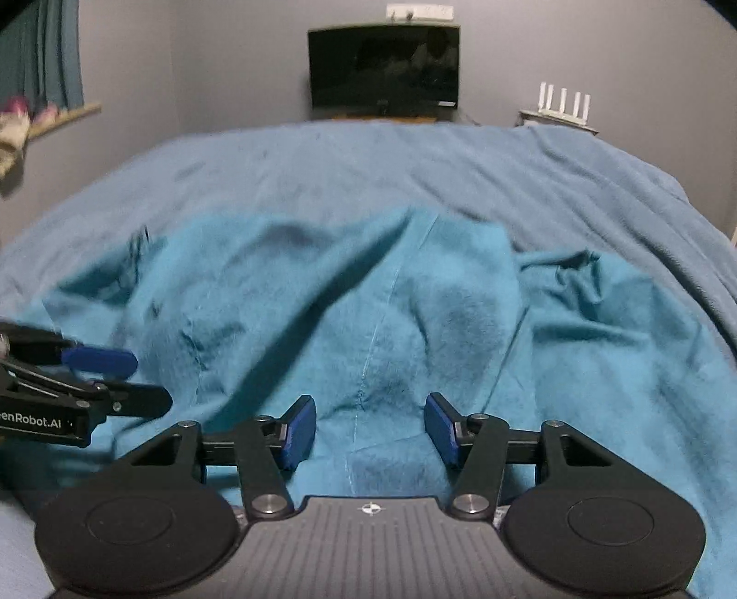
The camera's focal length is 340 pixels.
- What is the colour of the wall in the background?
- The wall in the background is grey.
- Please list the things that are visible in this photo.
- The photo shows a rumpled teal cloth, a grey-blue cover, a black television, a white object with upright prongs, a curtain, and parts of a robot gripper.
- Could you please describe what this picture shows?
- The picture shows a room seen from a robot gripper, with a crumpled piece of fabric lying on a larger cover and a television standing against the far wall.
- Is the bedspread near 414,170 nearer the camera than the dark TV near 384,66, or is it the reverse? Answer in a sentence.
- The bedspread is closer to the camera.
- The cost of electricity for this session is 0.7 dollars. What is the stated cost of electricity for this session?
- 0.7 dollars
